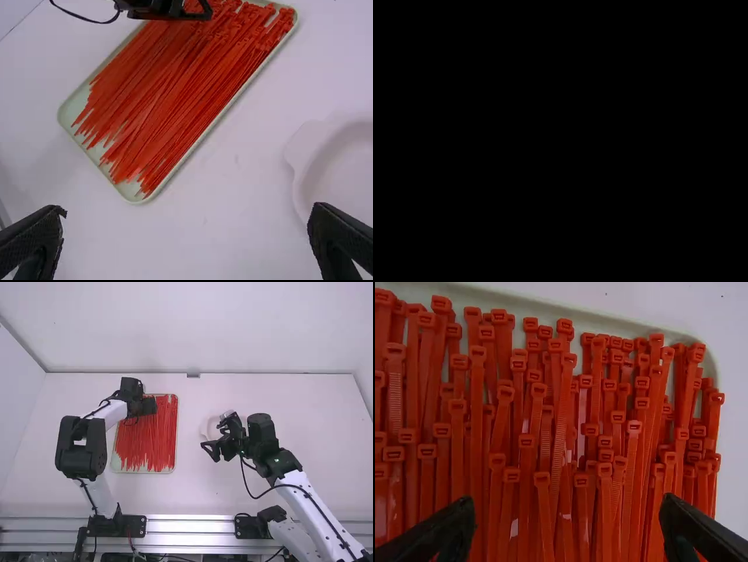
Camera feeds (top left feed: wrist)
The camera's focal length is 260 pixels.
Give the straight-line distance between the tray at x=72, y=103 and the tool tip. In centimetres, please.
42.9 centimetres
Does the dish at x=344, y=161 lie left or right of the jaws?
Right
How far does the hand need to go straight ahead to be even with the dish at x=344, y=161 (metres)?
0.167 metres
